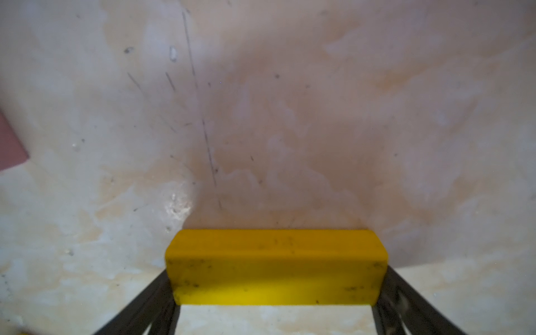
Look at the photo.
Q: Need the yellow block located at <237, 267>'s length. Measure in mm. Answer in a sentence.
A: Based on the photo, the length of the yellow block located at <237, 267> is estimated at 90 millimetres.
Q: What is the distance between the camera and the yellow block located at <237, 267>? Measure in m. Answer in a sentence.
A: The yellow block located at <237, 267> is at a depth of 0.076 metres.
